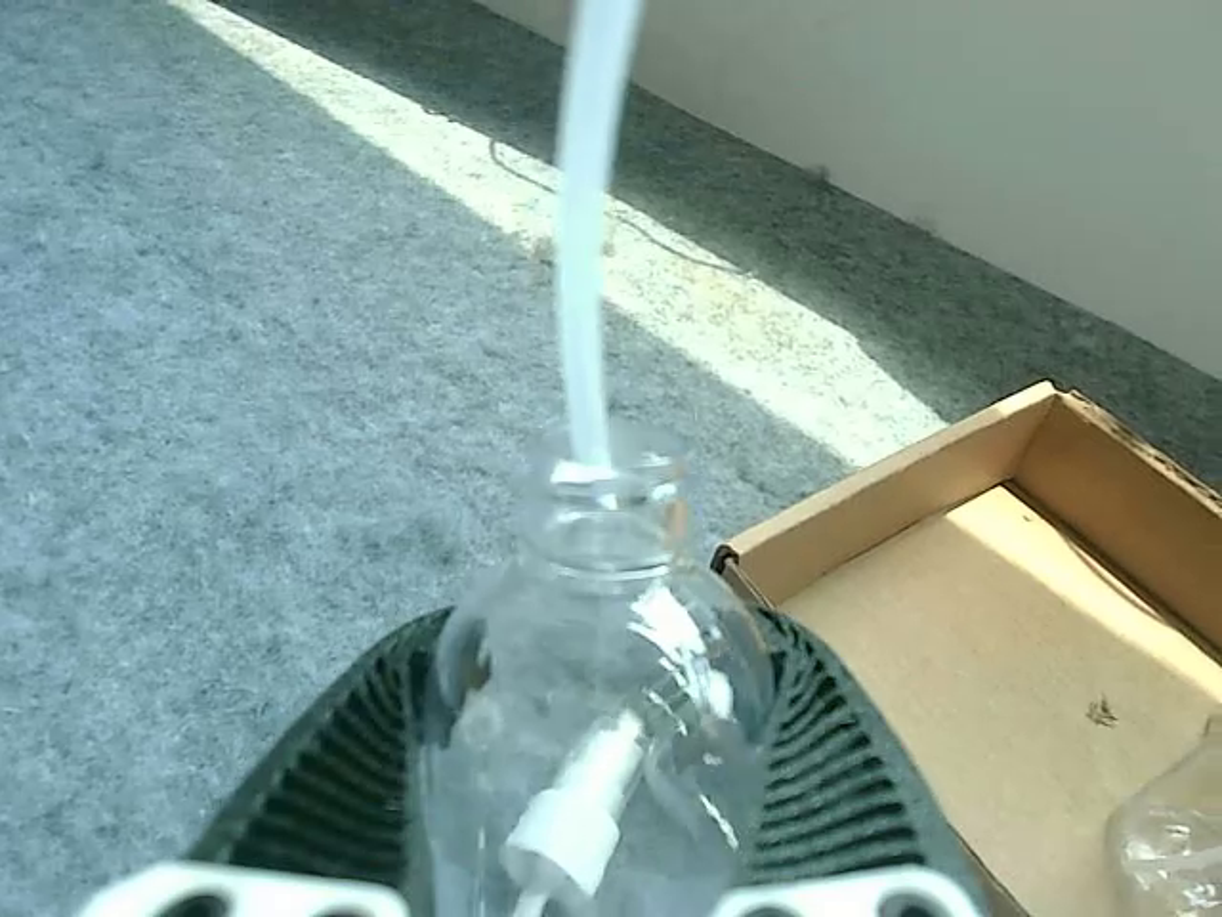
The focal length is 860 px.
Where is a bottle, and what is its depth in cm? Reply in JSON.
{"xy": [600, 688], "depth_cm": 9.4}
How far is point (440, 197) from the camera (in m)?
0.384
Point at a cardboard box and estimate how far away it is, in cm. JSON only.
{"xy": [1012, 577], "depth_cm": 27.7}
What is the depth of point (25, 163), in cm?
35.1
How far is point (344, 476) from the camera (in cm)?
26.3
